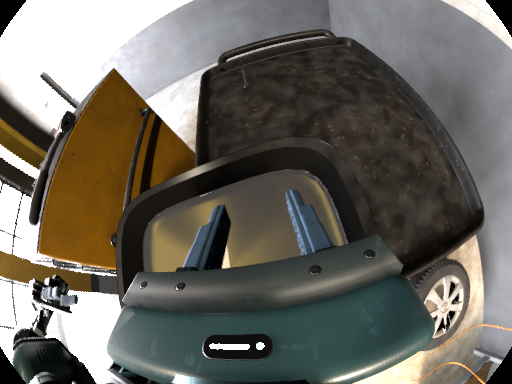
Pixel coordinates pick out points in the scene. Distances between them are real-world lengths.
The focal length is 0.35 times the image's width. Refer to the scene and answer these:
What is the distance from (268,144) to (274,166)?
3.9 cm

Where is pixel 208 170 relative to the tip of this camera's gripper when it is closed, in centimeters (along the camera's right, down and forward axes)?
(-6.9, -4.4, 9.9)

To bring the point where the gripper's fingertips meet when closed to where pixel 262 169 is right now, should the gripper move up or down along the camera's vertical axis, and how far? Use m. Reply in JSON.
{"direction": "up", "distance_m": 0.047}

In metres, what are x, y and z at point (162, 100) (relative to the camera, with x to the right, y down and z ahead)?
(-1.418, -1.388, 2.236)

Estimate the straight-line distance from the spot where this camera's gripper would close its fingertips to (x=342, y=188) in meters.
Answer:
0.114

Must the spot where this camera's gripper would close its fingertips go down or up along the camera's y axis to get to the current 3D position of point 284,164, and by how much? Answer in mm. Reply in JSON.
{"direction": "up", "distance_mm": 54}

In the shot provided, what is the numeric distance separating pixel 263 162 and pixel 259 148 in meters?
0.024

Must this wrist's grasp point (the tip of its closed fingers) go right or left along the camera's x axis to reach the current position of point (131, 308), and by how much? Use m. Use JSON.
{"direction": "left", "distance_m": 0.051}

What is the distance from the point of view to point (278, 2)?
1.438m

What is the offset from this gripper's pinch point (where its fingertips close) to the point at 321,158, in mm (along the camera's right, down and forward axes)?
(83, -56, 66)

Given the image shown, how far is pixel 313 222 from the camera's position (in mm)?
98

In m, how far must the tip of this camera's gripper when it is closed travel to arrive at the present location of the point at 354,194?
0.115

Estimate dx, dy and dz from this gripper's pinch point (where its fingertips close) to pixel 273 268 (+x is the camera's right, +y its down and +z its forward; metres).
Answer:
(0.005, 0.014, -0.092)

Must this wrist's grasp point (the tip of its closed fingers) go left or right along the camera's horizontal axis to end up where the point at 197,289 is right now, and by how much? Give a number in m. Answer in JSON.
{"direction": "left", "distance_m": 0.022}

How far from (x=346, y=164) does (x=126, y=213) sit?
0.365 metres

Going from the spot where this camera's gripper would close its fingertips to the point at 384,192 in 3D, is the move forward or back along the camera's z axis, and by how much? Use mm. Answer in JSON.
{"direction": "forward", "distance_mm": 115}

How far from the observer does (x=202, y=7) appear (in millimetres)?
1373

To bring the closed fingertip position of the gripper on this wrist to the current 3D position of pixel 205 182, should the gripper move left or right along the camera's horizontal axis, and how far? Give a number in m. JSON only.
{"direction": "left", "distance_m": 0.079}

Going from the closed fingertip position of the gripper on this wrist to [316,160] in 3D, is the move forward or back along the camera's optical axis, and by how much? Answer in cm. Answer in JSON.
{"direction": "forward", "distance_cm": 7.6}

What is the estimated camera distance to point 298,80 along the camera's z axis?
42.8 cm
